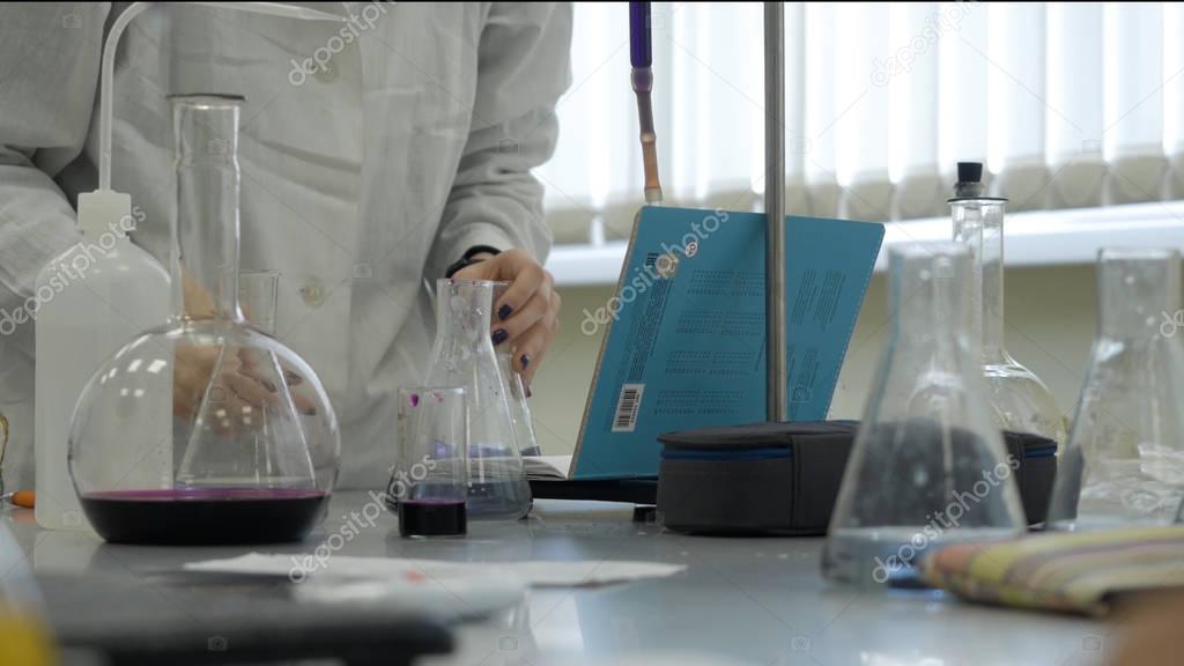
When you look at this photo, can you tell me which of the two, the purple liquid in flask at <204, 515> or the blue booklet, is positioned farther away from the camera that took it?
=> the blue booklet
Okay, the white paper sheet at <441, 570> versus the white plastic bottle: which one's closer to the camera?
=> the white paper sheet
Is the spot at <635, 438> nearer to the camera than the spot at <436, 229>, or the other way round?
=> the spot at <635, 438>
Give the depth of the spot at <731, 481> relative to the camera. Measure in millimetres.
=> 1138 millimetres
